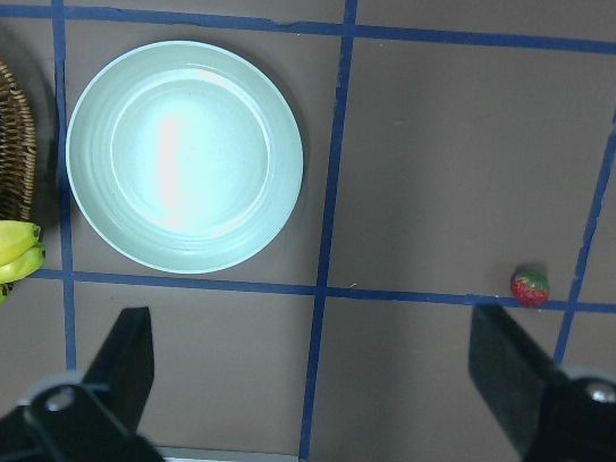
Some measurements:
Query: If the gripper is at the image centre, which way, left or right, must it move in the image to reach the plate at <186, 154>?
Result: left
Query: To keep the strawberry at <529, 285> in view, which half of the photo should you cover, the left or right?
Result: left
